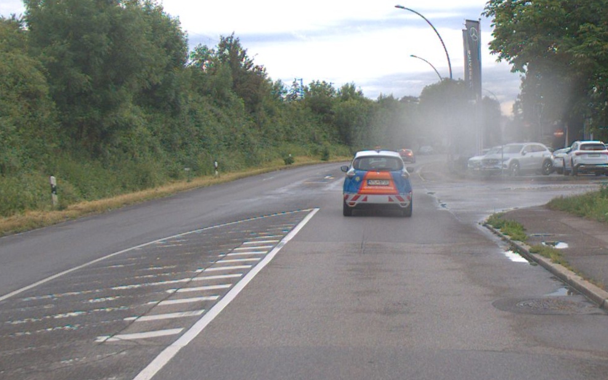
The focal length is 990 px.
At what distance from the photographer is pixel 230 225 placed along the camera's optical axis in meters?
21.1

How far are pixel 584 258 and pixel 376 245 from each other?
4.24 m

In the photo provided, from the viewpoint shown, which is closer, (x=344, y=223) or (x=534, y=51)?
(x=344, y=223)

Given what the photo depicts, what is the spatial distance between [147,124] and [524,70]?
2859 centimetres

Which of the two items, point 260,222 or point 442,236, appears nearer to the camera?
point 442,236

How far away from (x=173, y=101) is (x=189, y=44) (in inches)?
143

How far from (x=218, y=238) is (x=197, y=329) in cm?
910

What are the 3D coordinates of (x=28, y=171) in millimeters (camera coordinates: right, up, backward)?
(-9168, 614, -34234)

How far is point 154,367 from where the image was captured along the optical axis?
23.7 ft

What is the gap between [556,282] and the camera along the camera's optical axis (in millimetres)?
11645

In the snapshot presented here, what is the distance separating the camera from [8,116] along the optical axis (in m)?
34.8

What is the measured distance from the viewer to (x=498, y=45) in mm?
26170

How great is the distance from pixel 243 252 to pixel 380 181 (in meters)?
8.64

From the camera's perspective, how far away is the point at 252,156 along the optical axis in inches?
2933

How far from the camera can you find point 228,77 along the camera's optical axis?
7638 cm

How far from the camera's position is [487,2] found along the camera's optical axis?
29.3m

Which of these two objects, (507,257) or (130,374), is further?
(507,257)

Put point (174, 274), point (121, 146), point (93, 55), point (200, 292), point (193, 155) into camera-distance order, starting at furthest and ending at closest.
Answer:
point (193, 155) > point (121, 146) > point (93, 55) > point (174, 274) > point (200, 292)

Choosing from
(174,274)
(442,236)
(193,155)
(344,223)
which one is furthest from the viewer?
(193,155)

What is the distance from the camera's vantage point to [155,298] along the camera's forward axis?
10634 millimetres

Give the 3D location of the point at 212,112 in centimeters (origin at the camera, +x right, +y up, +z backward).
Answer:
(-626, 507, -6903)

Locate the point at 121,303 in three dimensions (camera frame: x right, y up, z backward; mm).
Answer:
(-1861, -1102, -10449)

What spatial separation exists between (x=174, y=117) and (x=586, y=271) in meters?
47.6
